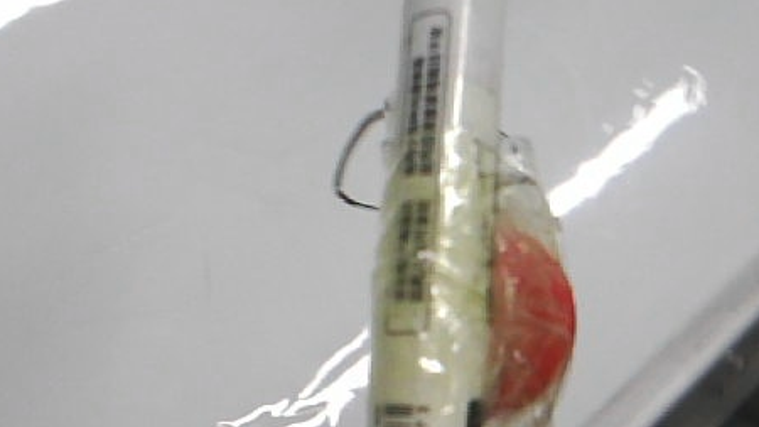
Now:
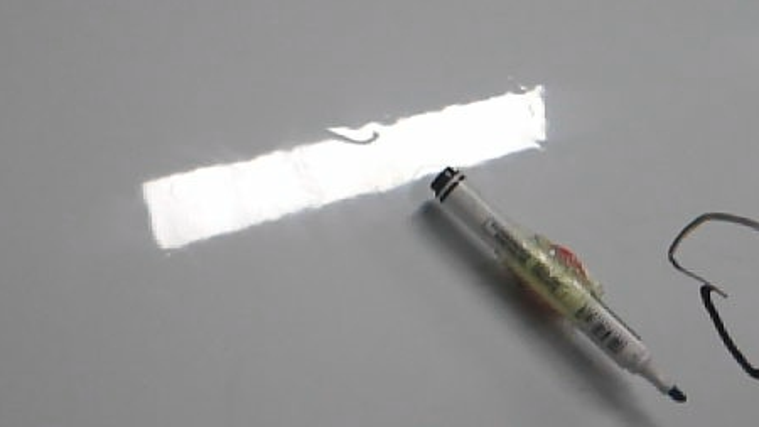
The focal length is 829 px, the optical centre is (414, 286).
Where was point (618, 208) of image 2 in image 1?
[256, 144]
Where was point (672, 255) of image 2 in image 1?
[342, 189]
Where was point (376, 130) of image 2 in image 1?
out of view
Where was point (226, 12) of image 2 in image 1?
out of view
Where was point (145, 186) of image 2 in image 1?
out of view
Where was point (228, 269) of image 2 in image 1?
out of view
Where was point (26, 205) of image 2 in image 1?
out of view
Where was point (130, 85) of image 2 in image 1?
out of view
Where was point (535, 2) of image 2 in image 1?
out of view
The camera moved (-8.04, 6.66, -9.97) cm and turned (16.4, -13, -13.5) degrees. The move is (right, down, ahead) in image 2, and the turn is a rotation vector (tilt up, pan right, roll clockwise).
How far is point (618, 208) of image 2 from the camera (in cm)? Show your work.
In image 1: (256, 144)
Lens distortion: small
Without the rotation = (256, 144) rotated by (-16.4, 13, 13.5) degrees = (455, 372)
Disparity in y = 372 − 208 = 164 px
Pixels from centre = 372 − 286 = 86 px
Depth = (focal length × move down − pixels from centre × move ahead) / disparity = (829 × 6.66 − 86 × (-9.97)) / 164 = (5521.14 − (-857.42)) / 164 = 6378.56 / 164 = 38.9 cm
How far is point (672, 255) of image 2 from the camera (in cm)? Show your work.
In image 1: (342, 189)
Lens distortion: small
Without the rotation = (342, 189) rotated by (-16.4, 13, 13.5) degrees = (527, 435)
Disparity in y = 435 − 255 = 180 px
Pixels from centre = 435 − 286 = 149 px
Depth = (focal length × move down − pixels from centre × move ahead) / disparity = (829 × 6.66 − 149 × (-9.97)) / 180 = (5521.14 − (-1485.53)) / 180 = 7006.67 / 180 = 38.9 cm
